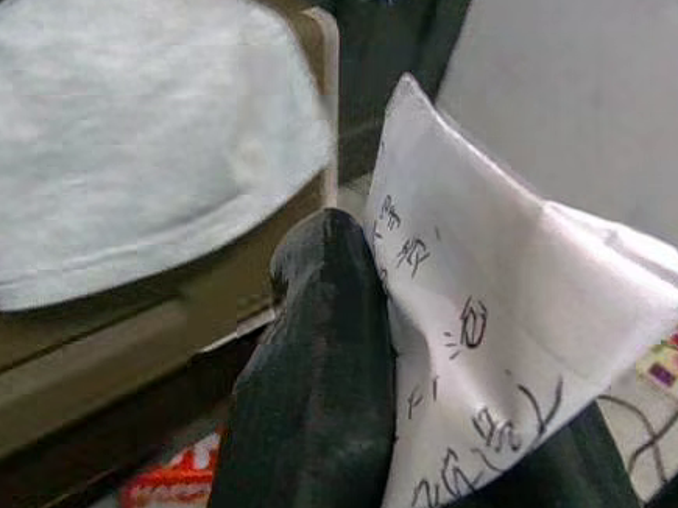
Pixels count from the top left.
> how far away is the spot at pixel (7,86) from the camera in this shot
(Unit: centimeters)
25.1 cm.
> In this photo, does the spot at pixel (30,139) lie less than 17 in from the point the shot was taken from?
Yes.
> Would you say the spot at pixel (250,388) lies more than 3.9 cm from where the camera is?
Yes.
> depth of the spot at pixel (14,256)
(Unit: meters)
0.264 m.
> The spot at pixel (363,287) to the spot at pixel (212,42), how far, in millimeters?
254 mm.
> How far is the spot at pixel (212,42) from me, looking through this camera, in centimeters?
29.4 cm.
